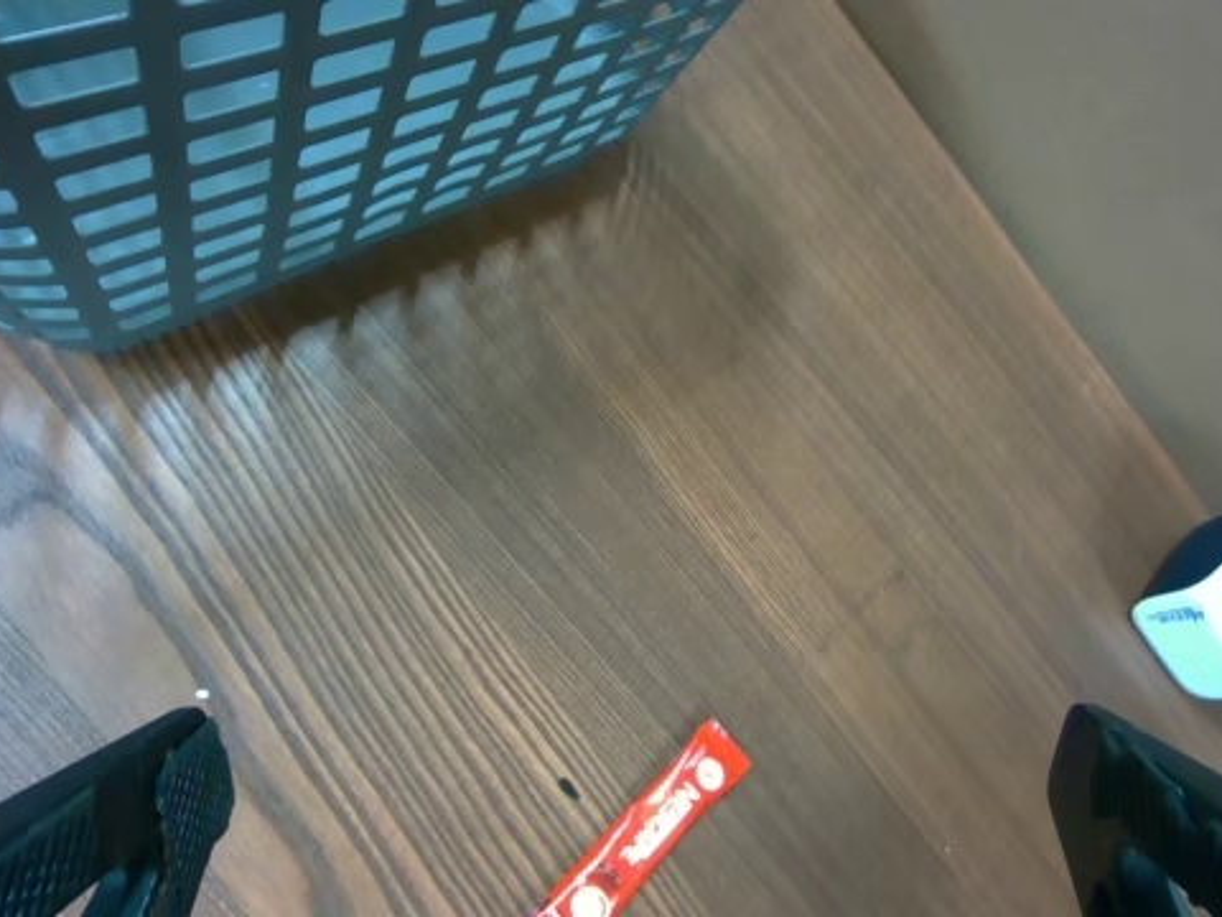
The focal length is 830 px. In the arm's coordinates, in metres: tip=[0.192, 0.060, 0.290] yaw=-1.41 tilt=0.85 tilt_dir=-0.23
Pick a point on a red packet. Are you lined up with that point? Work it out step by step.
Red packet: at (647, 841)
Going straight down, the gripper lands at: (359, 728)
Error right in the image: about 0.138 m
Error up in the image: about -0.051 m
Image right, in the arm's axes = (cos(yaw), sin(yaw)) = (cos(-1.41), sin(-1.41)) = (0.160, -0.987)
Image up, in the arm's axes = (-sin(yaw), cos(yaw)) = (0.987, 0.160)
Move = error right * image right + error up * image up = 0.138 * (0.160, -0.987) + (-0.051) * (0.987, 0.160) = (-0.028, -0.144) m
Target = tip + move = (0.192, 0.060) + (-0.028, -0.144) = (0.164, -0.084) m
Length of the move = sqrt((-0.028)^2 + (-0.144)^2) = 0.147 m
Lined up (within 0.02 m)? 0.147 >= 0.02, so no
